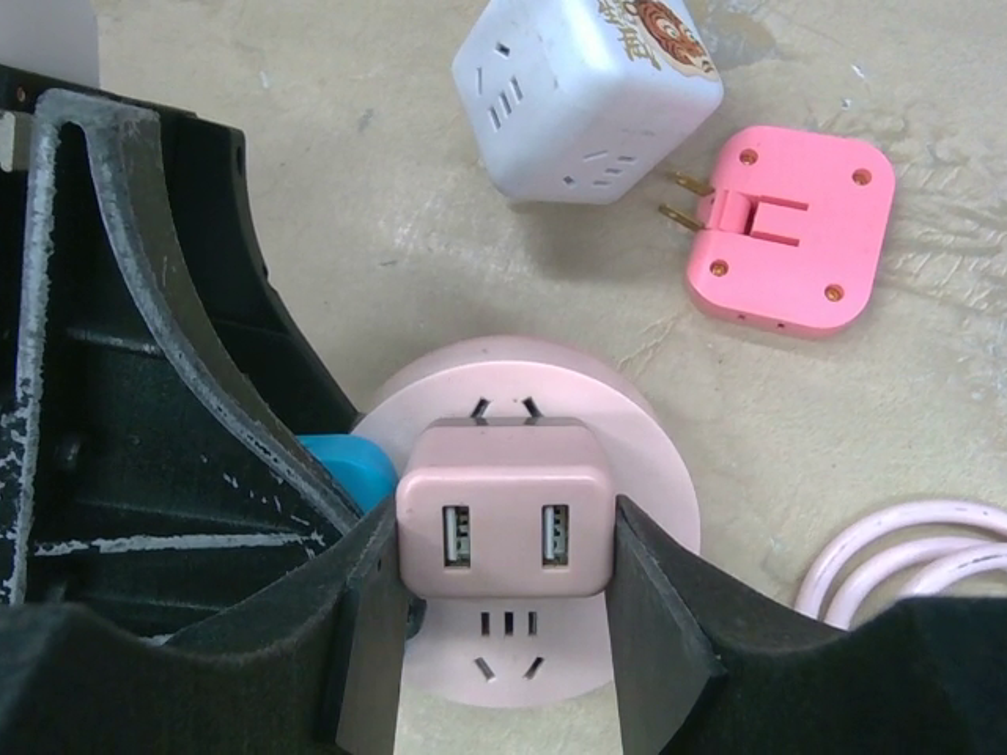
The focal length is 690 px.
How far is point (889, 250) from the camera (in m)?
0.226
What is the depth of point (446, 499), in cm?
12.2
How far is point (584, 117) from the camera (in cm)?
18.7
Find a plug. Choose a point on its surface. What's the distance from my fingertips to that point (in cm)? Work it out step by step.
Where the fingertips would meet: at (509, 508), depth ≈ 14.8 cm
Plug: at (586, 74), depth ≈ 17.9 cm
Forward = object depth - fingertip depth = 17.9 - 14.8 = 3.1 cm
Right of the fingertips ≈ 2.0 cm
Down from the fingertips ≈ -10.8 cm
Total distance = sqrt(forward^2 + right^2 + down^2) = sqrt(3.1^2 + 2.0^2 + (-10.8)^2) = 11.4 cm
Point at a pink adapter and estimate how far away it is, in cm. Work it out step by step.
Pixel: (790, 220)
Opposite edges: (659, 209), (881, 246)
Apparent span = sqrt((881 - 659)^2 + (246 - 209)^2) = 225 px
Real span ≈ 7.0 cm
Depth = focal length * real span / apparent span = 690 * 7.0 / 225 = 21.5 cm
